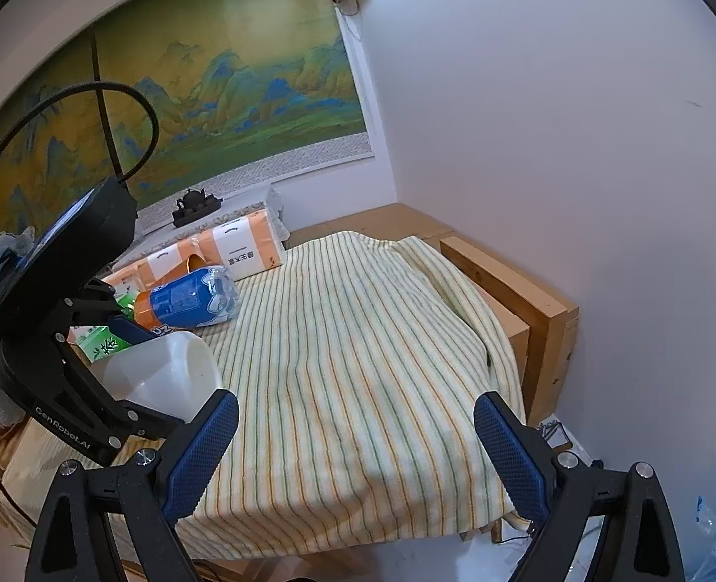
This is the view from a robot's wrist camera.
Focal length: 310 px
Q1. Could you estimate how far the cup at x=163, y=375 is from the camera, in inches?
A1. Depth: 6 inches.

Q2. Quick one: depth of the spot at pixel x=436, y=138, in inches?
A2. Approximately 45 inches.

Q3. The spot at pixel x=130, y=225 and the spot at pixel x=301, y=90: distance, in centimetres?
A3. They're about 176 centimetres apart.

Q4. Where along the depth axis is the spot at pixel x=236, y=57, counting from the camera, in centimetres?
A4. 127 centimetres.

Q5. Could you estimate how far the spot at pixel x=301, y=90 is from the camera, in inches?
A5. Estimated at 57 inches.

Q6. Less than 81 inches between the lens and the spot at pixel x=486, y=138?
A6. yes

